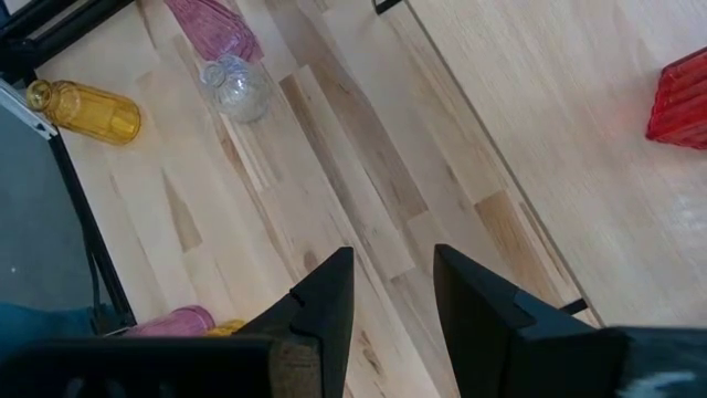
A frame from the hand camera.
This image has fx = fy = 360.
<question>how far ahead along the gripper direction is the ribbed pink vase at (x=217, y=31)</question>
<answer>0.365 m in the pointing direction.</answer>
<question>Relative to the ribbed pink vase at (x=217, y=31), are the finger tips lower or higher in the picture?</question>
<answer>The finger tips are lower in the picture.</answer>
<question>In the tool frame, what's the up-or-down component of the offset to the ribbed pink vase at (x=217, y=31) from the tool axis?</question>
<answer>About 0.094 m up.</answer>
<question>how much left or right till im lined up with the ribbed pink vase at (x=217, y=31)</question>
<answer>Estimate: 0.181 m left.</answer>
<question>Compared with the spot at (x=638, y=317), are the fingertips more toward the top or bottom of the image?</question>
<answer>The fingertips are closer to the top edge than the spot at (x=638, y=317).</answer>
